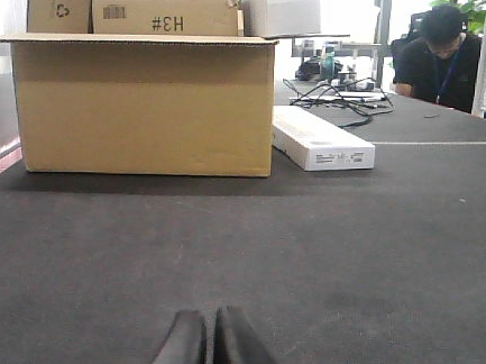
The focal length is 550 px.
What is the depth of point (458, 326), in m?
0.503
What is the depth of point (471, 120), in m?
1.624
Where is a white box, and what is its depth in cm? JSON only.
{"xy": [278, 11], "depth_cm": 84.7}
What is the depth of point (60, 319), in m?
0.507
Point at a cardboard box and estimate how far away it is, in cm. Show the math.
Position in the image: (109, 102)
Edges: (17, 102), (271, 107)
Apparent span = sqrt((271 - 17)**2 + (107 - 102)**2) = 254 px
Actual span ~ 43.6 cm
Depth = focal length * actual span / apparent span = 550 * 43.6 / 254 = 94.4 cm
